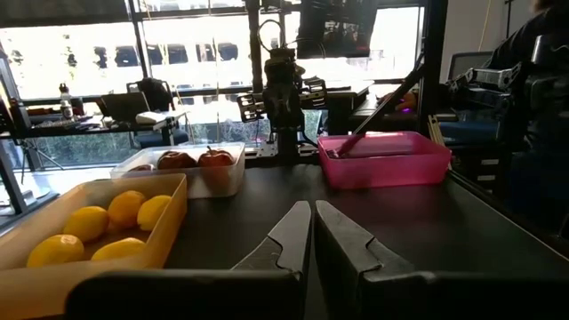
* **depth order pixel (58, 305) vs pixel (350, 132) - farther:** pixel (350, 132)
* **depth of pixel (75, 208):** 1.6 ft
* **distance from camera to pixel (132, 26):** 10.4 ft
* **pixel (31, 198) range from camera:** 9.4 ft
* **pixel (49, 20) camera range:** 10.2 ft
